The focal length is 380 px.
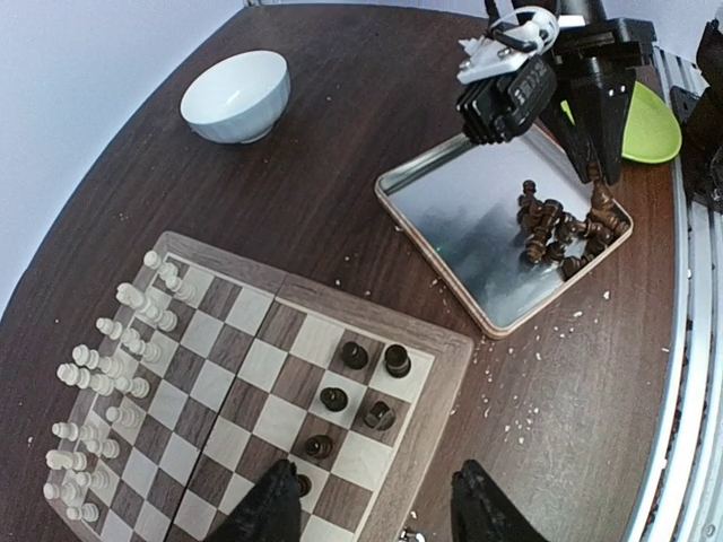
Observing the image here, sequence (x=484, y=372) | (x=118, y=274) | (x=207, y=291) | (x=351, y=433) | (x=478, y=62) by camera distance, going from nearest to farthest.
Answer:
(x=478, y=62) < (x=351, y=433) < (x=484, y=372) < (x=207, y=291) < (x=118, y=274)

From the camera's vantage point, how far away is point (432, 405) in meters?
0.228

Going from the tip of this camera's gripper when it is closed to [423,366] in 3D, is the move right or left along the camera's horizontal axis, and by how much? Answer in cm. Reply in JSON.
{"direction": "right", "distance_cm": 3.2}

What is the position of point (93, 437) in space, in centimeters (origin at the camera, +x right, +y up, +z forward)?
(-23.0, -12.8, 23.8)

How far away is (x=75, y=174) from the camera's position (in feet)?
1.403

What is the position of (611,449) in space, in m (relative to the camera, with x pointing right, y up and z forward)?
(0.172, -0.120, 0.217)

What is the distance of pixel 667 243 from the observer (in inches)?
10.78

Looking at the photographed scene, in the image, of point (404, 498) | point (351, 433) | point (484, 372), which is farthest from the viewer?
point (484, 372)

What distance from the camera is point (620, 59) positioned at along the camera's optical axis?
15.9cm

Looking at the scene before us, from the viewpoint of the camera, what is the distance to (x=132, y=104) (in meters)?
0.476

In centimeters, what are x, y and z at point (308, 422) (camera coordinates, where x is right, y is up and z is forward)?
(-4.1, -9.1, 23.3)

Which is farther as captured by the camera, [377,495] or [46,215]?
[46,215]

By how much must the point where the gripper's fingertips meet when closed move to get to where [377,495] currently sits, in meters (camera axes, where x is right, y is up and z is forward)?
(0.003, -0.078, 0.116)

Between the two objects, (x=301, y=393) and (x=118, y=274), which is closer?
(x=301, y=393)

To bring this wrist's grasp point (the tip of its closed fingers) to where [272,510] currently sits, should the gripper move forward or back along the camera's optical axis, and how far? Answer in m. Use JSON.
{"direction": "back", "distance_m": 0.024}

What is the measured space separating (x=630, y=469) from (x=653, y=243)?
0.194 meters

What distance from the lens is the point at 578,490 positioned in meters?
0.210

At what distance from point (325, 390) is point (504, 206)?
208 millimetres

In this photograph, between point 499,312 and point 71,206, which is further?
point 71,206

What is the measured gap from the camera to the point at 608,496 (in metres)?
0.204

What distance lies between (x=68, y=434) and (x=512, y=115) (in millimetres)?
356

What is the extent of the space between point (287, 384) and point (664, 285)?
314 mm

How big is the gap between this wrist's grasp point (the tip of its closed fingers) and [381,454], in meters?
0.137

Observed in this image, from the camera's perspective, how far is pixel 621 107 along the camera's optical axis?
0.598 ft

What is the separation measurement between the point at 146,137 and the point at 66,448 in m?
0.392

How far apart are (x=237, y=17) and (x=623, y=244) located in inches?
27.47

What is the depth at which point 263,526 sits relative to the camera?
2.48 inches
